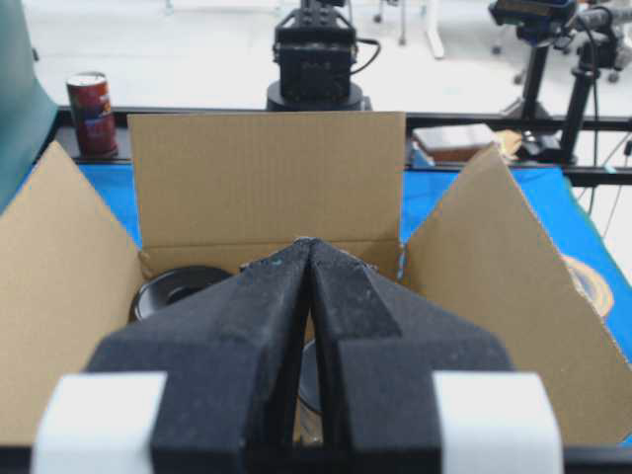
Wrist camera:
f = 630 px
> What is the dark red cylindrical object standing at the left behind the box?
A can.
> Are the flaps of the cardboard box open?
Yes, they're open.
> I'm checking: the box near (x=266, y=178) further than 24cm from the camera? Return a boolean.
true
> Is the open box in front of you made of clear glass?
No, it's brown cardboard.
